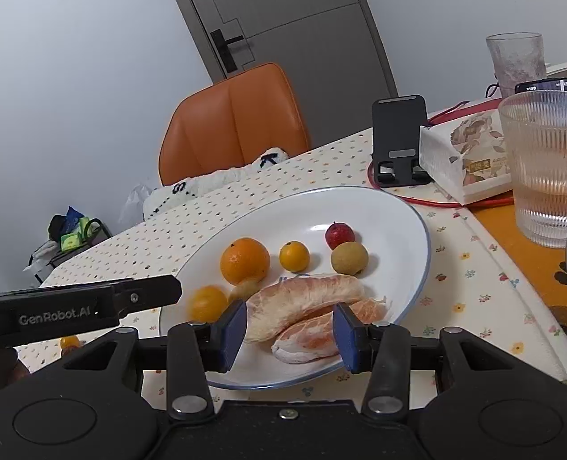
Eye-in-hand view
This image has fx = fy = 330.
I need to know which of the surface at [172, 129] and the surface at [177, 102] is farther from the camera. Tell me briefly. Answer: Probably the surface at [177, 102].
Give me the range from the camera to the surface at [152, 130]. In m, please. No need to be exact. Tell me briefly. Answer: Roughly 1.6 m.
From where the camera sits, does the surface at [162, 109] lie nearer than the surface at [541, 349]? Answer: No
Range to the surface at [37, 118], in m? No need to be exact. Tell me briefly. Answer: Looks like 1.5 m.
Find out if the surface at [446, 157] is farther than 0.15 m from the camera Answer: Yes
